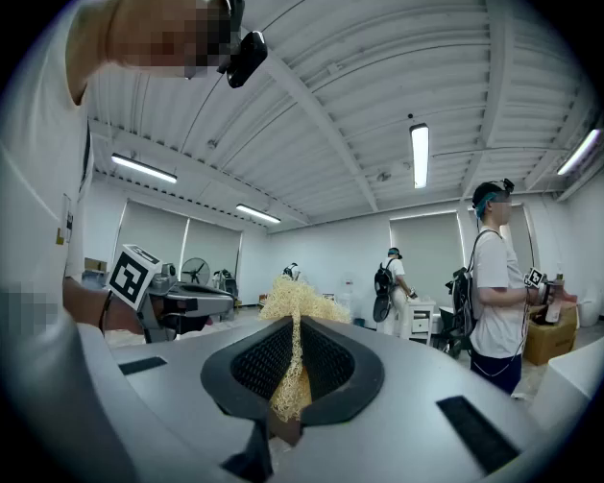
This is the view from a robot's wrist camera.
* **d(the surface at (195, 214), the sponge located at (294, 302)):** 4.2 metres.
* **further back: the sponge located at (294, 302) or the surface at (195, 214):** The surface at (195, 214).
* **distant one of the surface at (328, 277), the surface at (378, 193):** The surface at (328, 277).
